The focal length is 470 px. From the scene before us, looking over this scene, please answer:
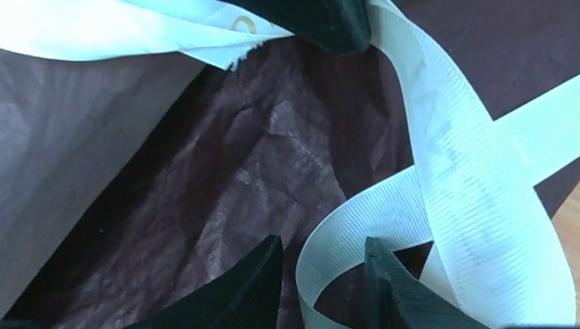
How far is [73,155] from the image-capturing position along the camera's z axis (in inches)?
6.82

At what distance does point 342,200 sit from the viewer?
0.155 meters

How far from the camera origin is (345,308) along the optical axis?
152mm

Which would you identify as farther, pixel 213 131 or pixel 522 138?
pixel 213 131

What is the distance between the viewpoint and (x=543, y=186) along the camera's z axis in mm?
147

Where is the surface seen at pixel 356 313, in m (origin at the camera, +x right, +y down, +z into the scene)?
(0.022, 0.049, 0.151)

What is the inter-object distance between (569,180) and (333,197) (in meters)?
0.081

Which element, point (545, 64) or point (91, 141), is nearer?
point (545, 64)

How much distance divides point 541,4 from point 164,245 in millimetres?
150

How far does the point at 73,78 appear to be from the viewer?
17.3 cm

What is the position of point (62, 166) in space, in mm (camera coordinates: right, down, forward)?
(-80, 1, 174)

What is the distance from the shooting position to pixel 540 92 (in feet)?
0.485

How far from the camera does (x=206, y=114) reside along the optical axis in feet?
0.557

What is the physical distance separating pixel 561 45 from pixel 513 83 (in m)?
0.022

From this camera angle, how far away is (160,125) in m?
0.173

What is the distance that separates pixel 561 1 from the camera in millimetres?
146

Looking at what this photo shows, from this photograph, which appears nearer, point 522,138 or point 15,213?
point 522,138

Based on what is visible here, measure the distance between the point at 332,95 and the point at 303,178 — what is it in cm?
3.0

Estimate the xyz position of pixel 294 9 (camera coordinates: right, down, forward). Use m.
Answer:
(0.001, -0.031, 0.094)

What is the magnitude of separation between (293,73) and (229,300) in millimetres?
91

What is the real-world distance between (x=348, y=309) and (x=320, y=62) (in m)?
0.083
